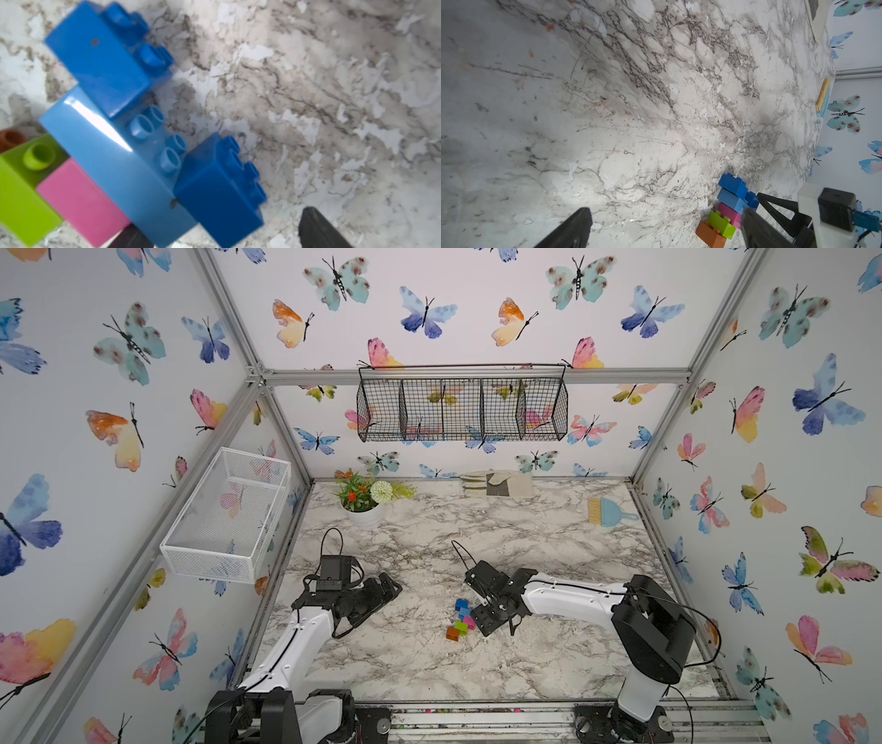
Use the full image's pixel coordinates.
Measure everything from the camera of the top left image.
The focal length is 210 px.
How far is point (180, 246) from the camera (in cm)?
11.8
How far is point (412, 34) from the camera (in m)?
0.098
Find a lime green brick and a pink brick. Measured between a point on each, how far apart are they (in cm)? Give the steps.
Lime green brick: at (9, 194), depth ≈ 7.1 cm
Pink brick: at (80, 201), depth ≈ 7.4 cm
Offset in the image plane ≈ 2.2 cm
Depth offset = 7.4 − 7.1 = 0.3 cm
Straight-line distance = √(offset in the image plane² + depth offset²) = √(2.2² + 0.3²) = 2.2 cm
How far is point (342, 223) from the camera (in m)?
0.117
